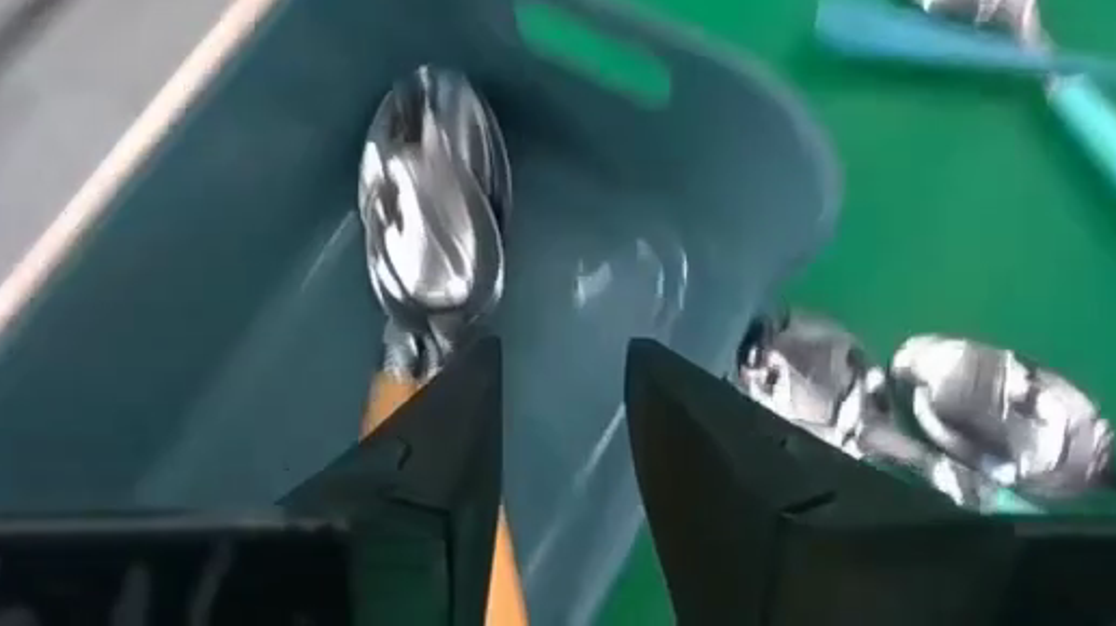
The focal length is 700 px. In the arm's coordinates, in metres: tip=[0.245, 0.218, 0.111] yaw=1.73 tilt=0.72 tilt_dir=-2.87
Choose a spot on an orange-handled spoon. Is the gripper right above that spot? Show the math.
Orange-handled spoon: pixel (432, 227)
Spot straight below the gripper: (573, 437)
Offset right in the image ~ -0.040 m
Offset up in the image ~ 0.060 m
Image right, in the arm's axes = (cos(yaw), sin(yaw)) = (cos(1.73), sin(1.73)) = (-0.159, 0.987)
Image up, in the arm's axes = (-sin(yaw), cos(yaw)) = (-0.987, -0.159)
Move = offset right * image right + offset up * image up = -0.040 * (-0.159, 0.987) + 0.060 * (-0.987, -0.159) = (-0.053, -0.049) m
Target = tip + move = (0.245, 0.218) + (-0.053, -0.049) = (0.192, 0.169) m
Length of the move = sqrt((-0.053)**2 + (-0.049)**2) = 0.072 m
Lined up (within 0.02 m)? 0.072 >= 0.02, so no
